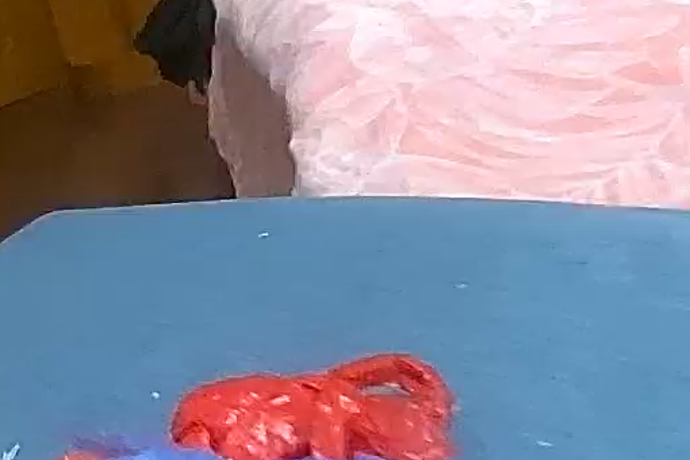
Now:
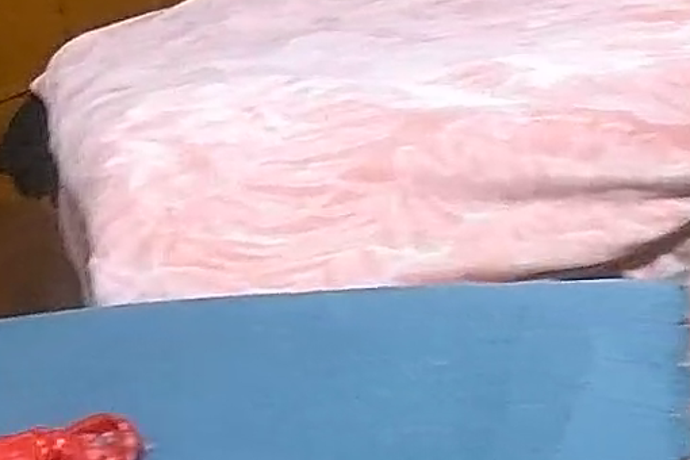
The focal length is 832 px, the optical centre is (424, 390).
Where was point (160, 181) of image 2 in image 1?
[389, 53]
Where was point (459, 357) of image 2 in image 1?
out of view
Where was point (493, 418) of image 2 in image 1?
out of view
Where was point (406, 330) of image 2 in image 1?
out of view
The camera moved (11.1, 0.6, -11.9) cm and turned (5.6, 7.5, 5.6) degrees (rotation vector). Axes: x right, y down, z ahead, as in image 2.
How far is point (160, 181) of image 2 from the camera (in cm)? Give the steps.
Match in image 1: (389, 53)
Lens distortion: too large to triangulate
Estimated depth ≈ 67.0 cm
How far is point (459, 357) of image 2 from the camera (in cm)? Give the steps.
Match in image 1: out of view, so can't triangulate
Estimated depth ≈ 42.1 cm
